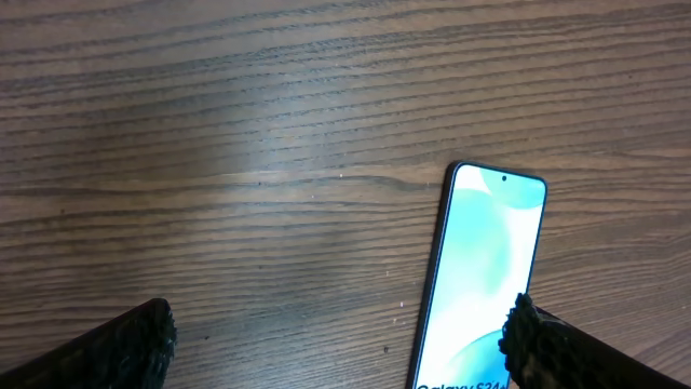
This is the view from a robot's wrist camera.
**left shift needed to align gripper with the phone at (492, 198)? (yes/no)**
No.

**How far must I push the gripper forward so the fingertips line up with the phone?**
About 12.4cm.

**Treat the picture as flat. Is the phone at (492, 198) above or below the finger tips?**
Above.

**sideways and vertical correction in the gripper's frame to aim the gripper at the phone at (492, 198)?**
Right by 9.1cm, down by 2.5cm.

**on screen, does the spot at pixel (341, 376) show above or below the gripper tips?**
Below.

